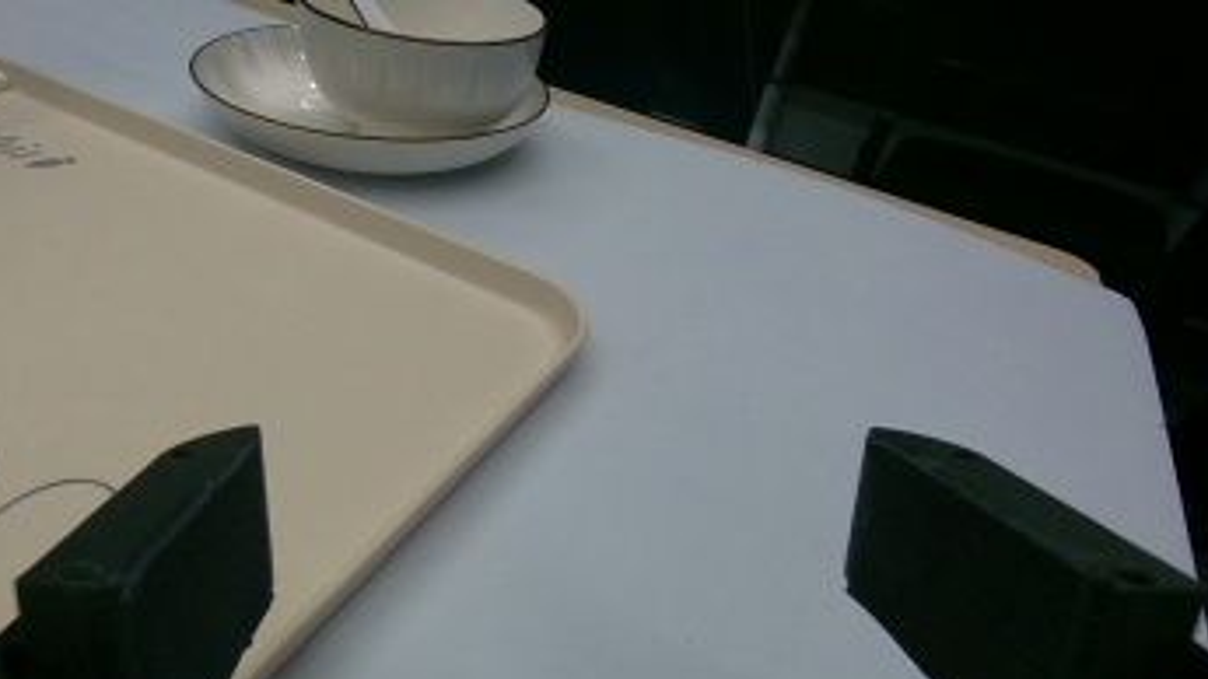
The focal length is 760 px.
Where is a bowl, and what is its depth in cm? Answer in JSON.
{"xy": [439, 75], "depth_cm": 33.2}
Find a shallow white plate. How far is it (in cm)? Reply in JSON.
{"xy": [253, 75], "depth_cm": 42.5}
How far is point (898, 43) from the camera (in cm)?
117.6
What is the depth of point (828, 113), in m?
1.50
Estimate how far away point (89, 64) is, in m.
0.45
